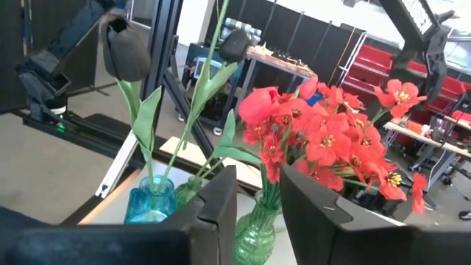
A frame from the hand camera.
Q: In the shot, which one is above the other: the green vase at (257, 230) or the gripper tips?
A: the gripper tips
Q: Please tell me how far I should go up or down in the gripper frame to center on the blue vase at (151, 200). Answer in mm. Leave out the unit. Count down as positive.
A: 136
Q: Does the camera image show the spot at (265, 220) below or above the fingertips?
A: below
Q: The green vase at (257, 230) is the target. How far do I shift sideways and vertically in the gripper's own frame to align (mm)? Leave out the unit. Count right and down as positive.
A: (21, 208)
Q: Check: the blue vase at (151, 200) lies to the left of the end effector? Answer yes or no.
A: yes
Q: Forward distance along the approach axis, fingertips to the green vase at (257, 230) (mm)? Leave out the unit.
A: 190
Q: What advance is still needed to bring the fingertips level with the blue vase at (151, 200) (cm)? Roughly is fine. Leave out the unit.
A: 16
